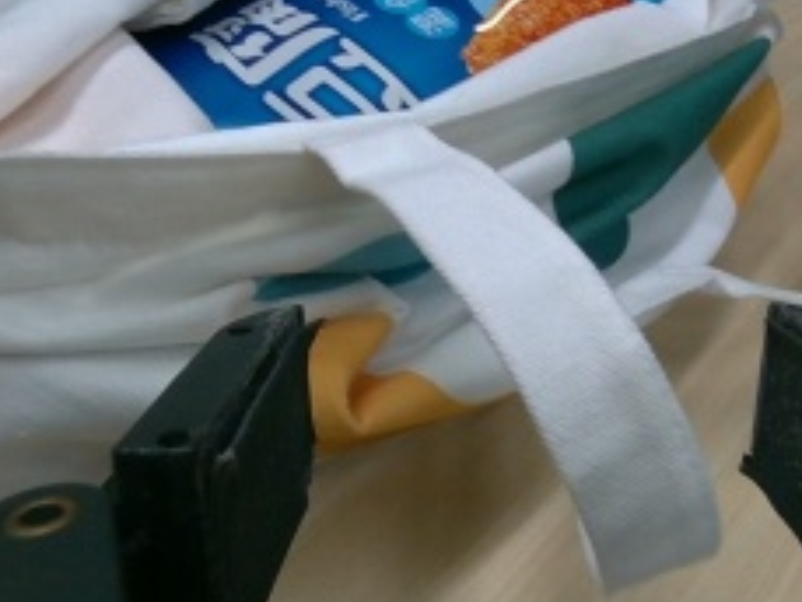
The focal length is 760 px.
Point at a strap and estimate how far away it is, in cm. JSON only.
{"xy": [558, 337], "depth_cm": 11.9}
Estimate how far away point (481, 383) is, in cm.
18.8
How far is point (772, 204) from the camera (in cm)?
35.1
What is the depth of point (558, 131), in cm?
20.2
